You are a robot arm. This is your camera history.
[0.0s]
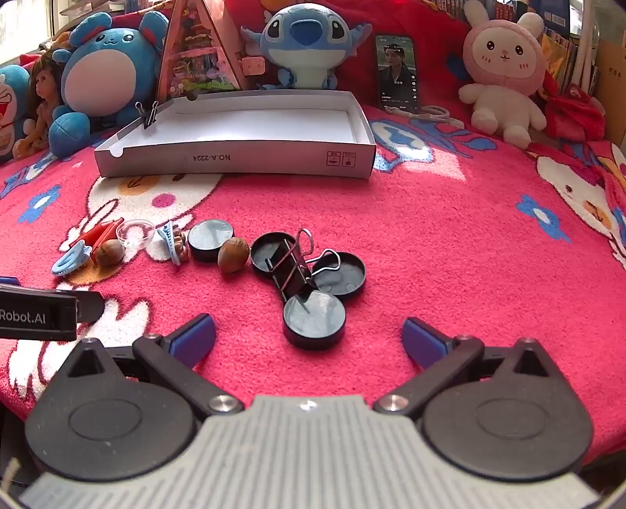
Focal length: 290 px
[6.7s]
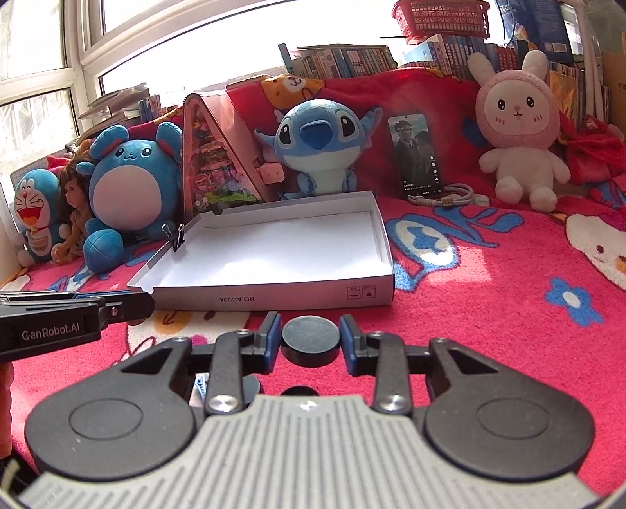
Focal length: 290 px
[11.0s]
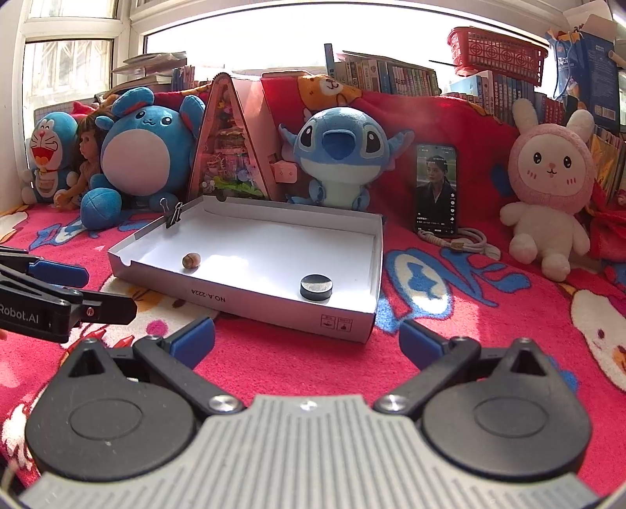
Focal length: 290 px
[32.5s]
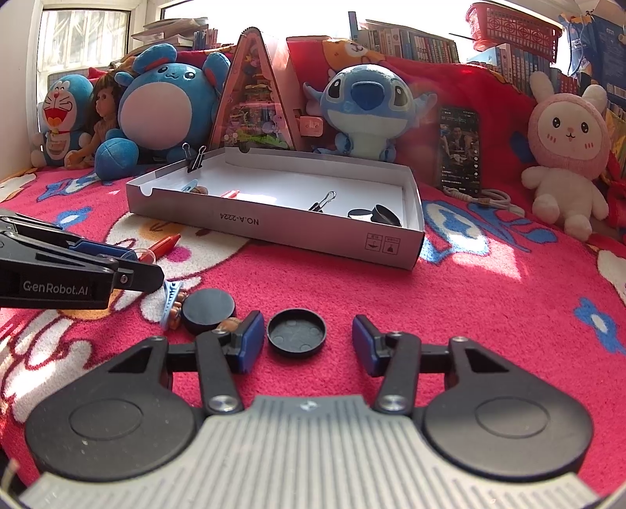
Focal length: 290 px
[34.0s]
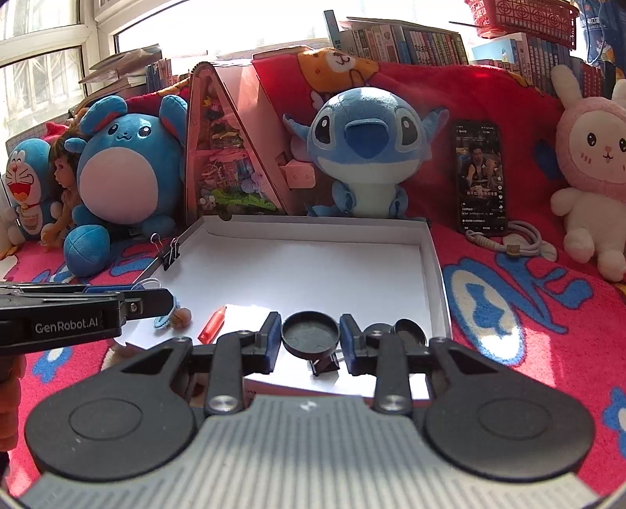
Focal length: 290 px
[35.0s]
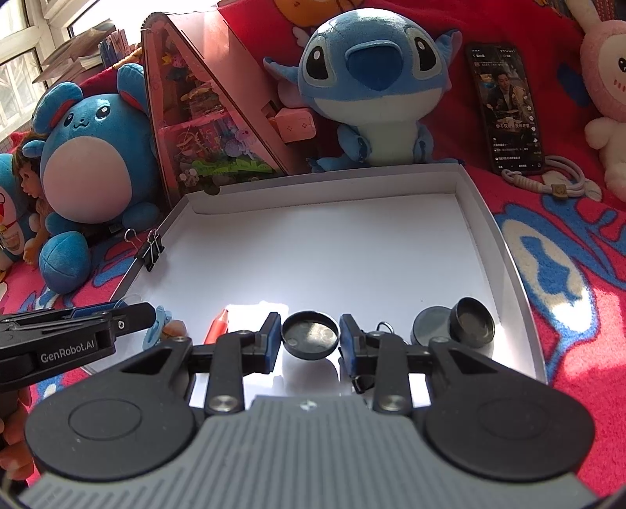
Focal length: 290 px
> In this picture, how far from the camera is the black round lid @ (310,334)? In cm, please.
The black round lid @ (310,334) sits about 14.3 centimeters away.
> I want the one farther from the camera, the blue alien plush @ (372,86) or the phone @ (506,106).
Farther: the phone
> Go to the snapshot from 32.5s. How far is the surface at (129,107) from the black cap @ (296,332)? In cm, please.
~49.9 centimeters
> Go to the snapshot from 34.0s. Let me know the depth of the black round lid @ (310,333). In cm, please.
14.4 centimeters.
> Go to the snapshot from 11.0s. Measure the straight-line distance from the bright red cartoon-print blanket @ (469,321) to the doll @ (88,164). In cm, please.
It comes to 74.3 centimeters.
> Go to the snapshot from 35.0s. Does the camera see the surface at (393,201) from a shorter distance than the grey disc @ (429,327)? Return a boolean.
false
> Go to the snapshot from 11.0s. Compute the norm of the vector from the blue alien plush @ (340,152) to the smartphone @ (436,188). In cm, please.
Looks like 18.3 centimeters.
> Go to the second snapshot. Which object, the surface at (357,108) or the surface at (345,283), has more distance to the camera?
The surface at (357,108).
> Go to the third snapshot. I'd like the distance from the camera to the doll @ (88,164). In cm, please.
Roughly 49.3 centimeters.
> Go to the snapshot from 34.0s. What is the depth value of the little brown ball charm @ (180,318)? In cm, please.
About 24.9 centimeters.
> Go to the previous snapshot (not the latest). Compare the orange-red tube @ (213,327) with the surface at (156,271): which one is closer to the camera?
The orange-red tube @ (213,327) is in front.
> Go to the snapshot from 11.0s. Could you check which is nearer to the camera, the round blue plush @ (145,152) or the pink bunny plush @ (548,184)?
The pink bunny plush is nearer the lens.
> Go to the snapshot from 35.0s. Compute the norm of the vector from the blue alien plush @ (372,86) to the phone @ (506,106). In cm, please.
~18.8 centimeters
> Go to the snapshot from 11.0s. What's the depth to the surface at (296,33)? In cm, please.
It's roughly 62.2 centimeters from the lens.
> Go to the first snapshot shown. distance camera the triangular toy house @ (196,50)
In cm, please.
Somewhere near 37.8 centimeters.
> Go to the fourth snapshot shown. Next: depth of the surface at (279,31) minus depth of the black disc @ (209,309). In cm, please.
Looks like 47.7 centimeters.
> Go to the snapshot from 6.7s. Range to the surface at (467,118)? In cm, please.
I'd say 46.4 centimeters.
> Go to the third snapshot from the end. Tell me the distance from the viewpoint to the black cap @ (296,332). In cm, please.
About 16.1 centimeters from the camera.
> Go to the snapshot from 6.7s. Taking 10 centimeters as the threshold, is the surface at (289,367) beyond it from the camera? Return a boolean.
true
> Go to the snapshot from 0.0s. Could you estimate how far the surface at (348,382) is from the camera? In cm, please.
12.8 centimeters from the camera.
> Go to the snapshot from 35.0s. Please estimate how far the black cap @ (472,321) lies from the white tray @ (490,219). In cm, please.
approx 7.9 centimeters
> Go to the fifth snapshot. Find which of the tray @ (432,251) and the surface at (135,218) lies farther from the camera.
The surface at (135,218) is further away.
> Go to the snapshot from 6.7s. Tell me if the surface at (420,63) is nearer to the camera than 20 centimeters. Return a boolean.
false
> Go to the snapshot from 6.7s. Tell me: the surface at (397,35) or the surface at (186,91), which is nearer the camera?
The surface at (397,35) is nearer the lens.
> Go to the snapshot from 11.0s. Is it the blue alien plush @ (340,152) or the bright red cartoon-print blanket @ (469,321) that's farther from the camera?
The blue alien plush is more distant.
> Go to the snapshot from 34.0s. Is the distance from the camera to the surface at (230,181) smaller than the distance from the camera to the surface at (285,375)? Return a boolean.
false
